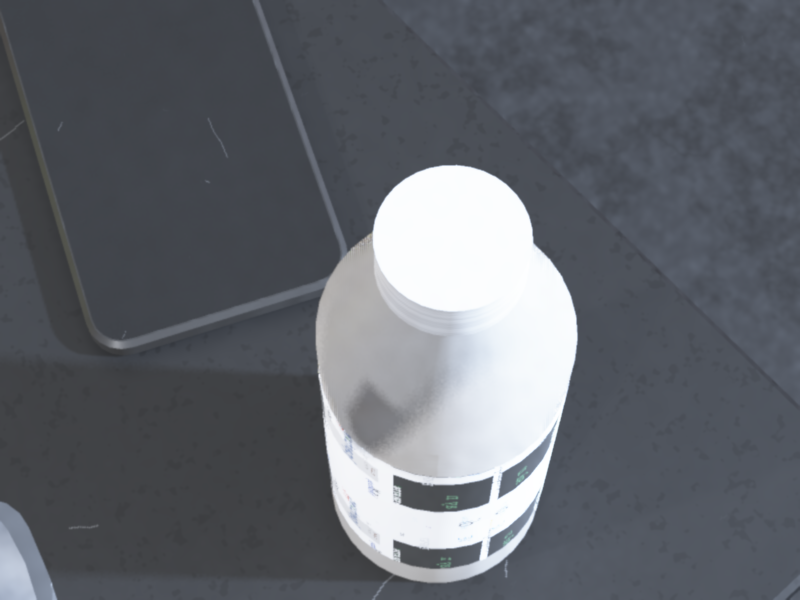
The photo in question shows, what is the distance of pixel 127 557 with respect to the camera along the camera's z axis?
1.606 feet

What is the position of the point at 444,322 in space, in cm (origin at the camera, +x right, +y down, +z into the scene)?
(0.8, 0.4, 35.1)

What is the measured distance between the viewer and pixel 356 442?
0.40m

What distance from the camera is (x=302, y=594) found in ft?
1.59

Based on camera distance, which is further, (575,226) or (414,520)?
(575,226)

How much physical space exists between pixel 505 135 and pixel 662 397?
0.09m

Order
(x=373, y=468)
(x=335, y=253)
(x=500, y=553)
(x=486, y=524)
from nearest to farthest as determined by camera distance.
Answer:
1. (x=373, y=468)
2. (x=486, y=524)
3. (x=500, y=553)
4. (x=335, y=253)

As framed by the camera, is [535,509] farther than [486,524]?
Yes

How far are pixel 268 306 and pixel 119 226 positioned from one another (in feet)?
0.16

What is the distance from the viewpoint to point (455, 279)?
34.8cm

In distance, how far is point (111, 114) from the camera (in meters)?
0.53

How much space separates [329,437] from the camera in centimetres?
43.3

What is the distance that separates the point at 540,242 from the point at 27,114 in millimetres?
150

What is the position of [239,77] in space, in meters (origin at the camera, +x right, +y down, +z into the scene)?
(-0.046, -0.064, 0.534)

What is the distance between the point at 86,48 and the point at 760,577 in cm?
24.0

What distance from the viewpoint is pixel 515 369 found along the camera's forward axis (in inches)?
14.75

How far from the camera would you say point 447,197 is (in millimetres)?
354
